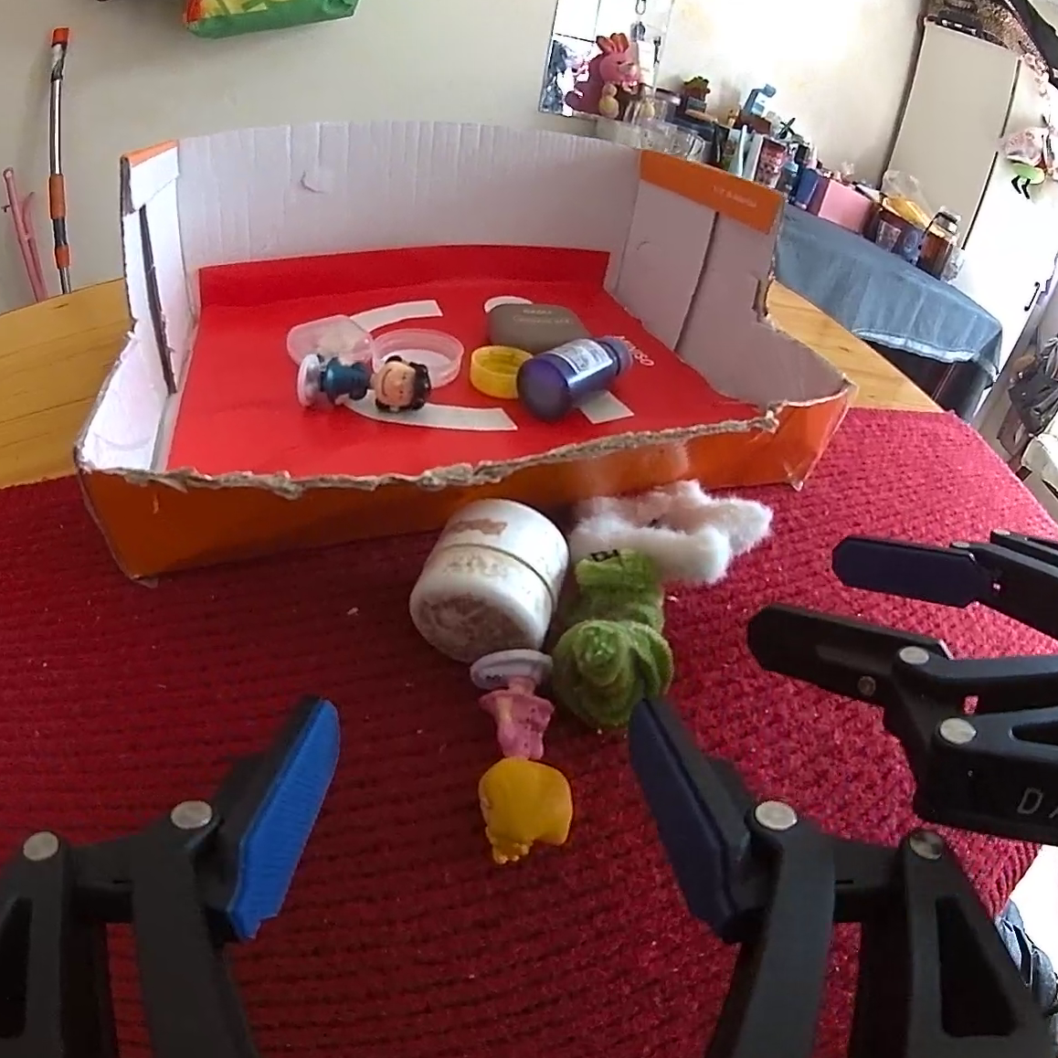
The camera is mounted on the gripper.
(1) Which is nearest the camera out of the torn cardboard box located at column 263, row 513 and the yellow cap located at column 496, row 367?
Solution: The torn cardboard box
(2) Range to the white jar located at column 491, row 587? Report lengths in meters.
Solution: 0.127 m
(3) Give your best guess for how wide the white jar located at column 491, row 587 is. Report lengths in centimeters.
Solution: 3.3 cm
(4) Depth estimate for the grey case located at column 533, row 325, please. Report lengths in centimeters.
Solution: 25.1 cm
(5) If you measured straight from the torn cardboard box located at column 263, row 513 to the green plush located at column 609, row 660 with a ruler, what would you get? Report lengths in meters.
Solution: 0.092 m
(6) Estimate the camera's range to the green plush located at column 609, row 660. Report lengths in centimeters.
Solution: 12.2 cm
